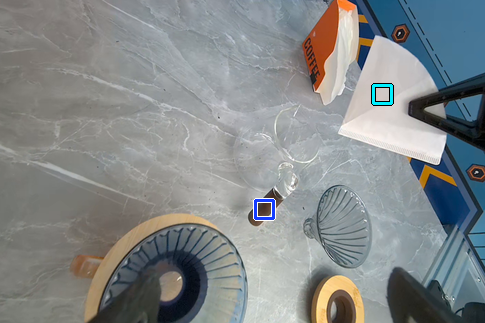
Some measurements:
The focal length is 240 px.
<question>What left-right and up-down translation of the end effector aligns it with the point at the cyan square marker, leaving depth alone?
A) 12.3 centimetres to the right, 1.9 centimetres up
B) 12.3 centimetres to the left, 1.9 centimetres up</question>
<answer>A</answer>
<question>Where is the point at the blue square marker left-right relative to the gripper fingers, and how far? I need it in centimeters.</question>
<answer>1.2 centimetres to the left</answer>
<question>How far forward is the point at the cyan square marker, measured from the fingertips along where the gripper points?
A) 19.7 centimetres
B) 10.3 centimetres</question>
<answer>A</answer>
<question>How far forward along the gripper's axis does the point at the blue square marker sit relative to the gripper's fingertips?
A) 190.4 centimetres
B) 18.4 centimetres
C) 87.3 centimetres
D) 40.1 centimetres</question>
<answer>B</answer>
